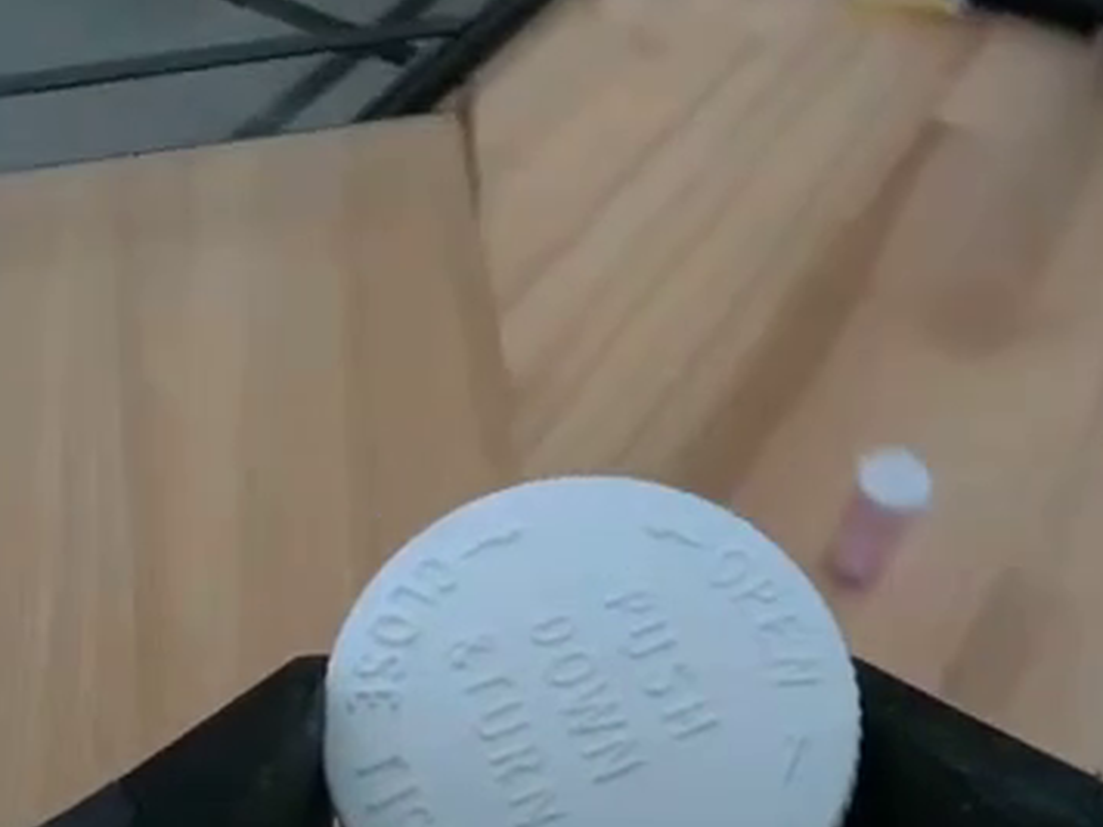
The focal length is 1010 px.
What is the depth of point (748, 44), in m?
0.605
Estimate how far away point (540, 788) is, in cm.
8.9
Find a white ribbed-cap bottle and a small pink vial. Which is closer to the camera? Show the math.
White ribbed-cap bottle: pixel (593, 695), depth ≈ 9.3 cm
Small pink vial: pixel (896, 487), depth ≈ 35.9 cm
Depths: 9.3 < 35.9
Closer to the camera: white ribbed-cap bottle
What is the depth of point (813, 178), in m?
0.539
